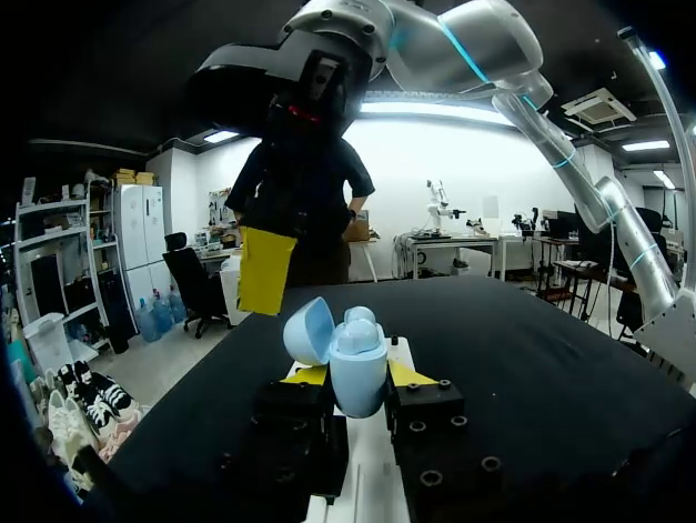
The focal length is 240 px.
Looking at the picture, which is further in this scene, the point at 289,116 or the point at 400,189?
the point at 400,189

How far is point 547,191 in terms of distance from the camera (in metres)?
2.660

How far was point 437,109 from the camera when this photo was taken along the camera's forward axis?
7.946 feet

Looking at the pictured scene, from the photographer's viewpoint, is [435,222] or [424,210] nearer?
[435,222]

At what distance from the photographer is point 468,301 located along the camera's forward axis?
1.564 ft

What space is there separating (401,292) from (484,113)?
10.484 ft

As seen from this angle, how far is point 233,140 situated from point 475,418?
411.7cm

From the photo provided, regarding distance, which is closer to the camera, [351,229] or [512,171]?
[351,229]

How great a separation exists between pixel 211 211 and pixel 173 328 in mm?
1908

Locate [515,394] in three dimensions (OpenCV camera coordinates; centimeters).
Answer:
(18.4, 14.7, 17.8)

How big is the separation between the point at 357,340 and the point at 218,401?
0.253 meters

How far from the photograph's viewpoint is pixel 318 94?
0.301ft

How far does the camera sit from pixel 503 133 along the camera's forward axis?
2.650 metres

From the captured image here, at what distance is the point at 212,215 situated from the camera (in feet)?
10.725

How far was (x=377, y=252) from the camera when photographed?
3090 millimetres

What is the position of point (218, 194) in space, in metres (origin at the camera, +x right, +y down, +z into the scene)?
(-2.071, -1.073, 3.219)

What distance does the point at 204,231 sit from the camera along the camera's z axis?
319.0 centimetres

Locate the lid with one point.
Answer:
[306, 330]
